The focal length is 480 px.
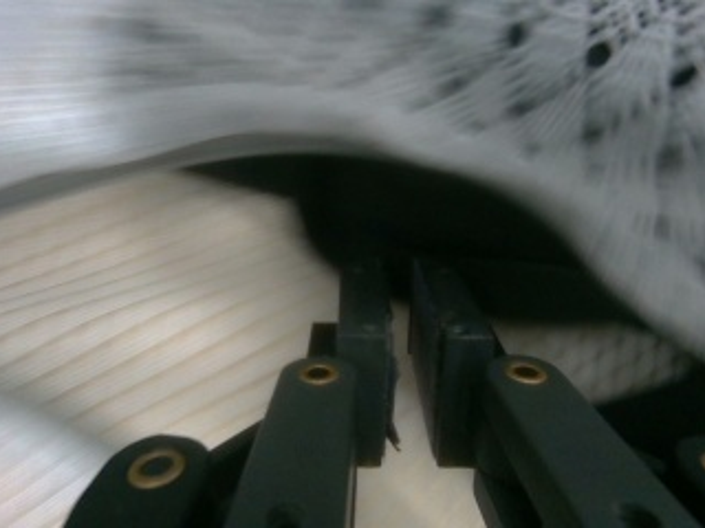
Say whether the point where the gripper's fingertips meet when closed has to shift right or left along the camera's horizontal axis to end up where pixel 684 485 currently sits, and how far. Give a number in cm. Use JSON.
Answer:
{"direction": "right", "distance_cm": 2.9}

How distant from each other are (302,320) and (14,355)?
7.6 cm

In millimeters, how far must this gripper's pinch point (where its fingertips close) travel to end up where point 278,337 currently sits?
29

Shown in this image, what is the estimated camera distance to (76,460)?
0.115 meters

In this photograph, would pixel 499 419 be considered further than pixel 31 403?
No

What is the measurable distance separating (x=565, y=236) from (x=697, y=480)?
2.65 inches

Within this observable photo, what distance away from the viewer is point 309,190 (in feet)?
0.413

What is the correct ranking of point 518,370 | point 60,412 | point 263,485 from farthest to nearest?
point 60,412, point 518,370, point 263,485

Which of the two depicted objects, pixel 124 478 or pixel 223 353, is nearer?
pixel 124 478

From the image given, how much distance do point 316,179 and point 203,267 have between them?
0.123 ft

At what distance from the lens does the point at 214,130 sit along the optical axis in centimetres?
12.4

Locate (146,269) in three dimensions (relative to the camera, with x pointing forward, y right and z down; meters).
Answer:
(0.134, -0.058, 0.002)

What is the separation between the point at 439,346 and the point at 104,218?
9.7 centimetres

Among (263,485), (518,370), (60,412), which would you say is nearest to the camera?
(263,485)

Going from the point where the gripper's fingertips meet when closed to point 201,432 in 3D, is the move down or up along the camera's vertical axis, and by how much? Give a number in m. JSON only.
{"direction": "down", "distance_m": 0.036}

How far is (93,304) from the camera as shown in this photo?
0.423ft

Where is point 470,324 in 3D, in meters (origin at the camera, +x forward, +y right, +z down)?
(0.076, 0.019, 0.010)

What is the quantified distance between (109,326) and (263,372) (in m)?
0.044

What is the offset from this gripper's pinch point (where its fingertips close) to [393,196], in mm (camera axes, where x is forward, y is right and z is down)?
(6, 1, -23)

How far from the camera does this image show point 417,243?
0.116 meters

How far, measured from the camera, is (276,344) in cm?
11.5

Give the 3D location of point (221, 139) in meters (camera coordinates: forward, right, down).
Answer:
(0.123, -0.034, -0.032)

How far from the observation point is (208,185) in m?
0.126

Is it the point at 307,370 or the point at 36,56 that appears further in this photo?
the point at 36,56

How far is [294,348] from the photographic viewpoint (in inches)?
4.51

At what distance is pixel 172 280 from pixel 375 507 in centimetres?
8.1

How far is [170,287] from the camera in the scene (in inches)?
5.22
